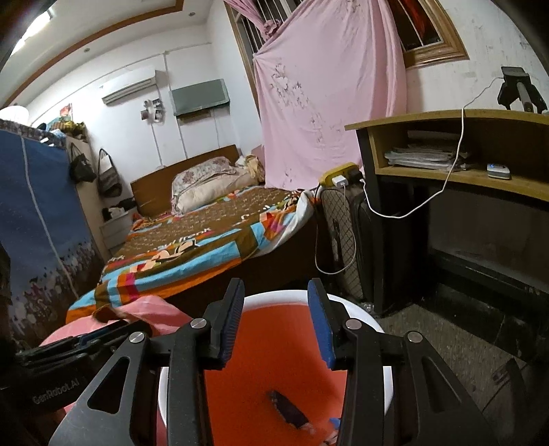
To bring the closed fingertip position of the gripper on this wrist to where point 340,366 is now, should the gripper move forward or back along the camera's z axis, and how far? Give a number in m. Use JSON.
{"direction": "back", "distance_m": 0.065}

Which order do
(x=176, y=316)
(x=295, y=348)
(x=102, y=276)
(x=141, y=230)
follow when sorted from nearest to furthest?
(x=295, y=348) < (x=176, y=316) < (x=102, y=276) < (x=141, y=230)

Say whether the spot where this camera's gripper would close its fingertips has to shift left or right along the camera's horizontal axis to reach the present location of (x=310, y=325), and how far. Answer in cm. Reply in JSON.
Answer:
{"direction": "right", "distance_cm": 5.7}

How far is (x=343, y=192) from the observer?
2.269 ft

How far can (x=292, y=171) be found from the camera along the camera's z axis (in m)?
1.570

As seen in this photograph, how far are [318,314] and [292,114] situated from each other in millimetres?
1510

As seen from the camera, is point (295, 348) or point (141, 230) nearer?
point (295, 348)

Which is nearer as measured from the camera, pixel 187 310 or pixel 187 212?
pixel 187 310

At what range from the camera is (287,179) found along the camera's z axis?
1.614 meters

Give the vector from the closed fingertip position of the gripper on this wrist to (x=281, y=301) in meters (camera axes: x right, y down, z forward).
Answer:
(0.013, 0.075, 0.183)

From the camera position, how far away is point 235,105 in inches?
88.24

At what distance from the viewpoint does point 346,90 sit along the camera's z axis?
0.840 meters

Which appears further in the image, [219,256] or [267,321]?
[219,256]

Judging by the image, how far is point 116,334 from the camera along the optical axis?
10.8cm

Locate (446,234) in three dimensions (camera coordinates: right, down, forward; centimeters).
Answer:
(72.3, 2.2, 66.0)

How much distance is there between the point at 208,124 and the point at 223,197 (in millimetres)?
1166

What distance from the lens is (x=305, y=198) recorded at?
81.5 cm

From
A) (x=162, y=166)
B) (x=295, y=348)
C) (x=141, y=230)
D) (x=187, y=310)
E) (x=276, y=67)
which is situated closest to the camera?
(x=295, y=348)

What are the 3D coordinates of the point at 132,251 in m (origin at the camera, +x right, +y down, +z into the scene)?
(-0.881, 0.139, 1.119)

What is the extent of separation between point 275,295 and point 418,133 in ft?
1.919

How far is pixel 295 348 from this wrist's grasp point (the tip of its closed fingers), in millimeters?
248

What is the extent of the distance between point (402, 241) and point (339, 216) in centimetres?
25.5

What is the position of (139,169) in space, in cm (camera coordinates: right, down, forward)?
(-166.8, -74.2, 219.3)

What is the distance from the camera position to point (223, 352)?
0.222 feet

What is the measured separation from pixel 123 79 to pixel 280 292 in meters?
3.080

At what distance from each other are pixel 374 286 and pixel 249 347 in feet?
1.905

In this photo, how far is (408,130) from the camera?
1.609 feet
